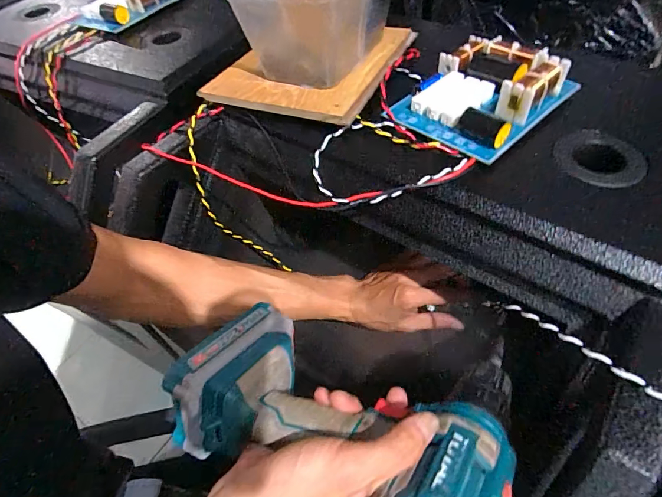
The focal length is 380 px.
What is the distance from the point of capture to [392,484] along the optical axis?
0.695 feet

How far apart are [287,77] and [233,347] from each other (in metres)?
0.272

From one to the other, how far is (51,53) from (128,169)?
11.31 inches

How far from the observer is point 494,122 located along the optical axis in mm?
309

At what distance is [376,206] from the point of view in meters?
0.336

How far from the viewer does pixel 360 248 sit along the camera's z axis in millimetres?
551

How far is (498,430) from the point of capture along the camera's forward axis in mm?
240

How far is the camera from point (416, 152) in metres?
0.334

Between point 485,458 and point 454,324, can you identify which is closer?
point 485,458

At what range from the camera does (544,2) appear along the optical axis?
22.85 inches

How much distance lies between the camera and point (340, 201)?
1.089ft

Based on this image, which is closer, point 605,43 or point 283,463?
point 283,463

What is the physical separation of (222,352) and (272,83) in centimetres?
26.7

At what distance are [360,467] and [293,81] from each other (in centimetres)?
34.3

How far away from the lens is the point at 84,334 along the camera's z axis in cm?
101.5

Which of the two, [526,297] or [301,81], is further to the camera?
[301,81]

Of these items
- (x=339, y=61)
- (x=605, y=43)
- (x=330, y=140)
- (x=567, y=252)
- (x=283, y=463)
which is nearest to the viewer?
(x=283, y=463)

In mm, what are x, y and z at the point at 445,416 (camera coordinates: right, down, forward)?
(73, 107, 244)

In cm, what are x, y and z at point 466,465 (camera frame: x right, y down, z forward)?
(7.6, 12.1, 21.3)

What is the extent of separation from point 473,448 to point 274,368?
5.74 inches

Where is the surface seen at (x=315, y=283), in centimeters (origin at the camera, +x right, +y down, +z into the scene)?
(-1.7, 4.0, 44.0)

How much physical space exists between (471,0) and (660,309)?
0.596 m

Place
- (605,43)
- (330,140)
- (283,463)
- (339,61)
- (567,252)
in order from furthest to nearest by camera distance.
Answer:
1. (605,43)
2. (339,61)
3. (330,140)
4. (567,252)
5. (283,463)
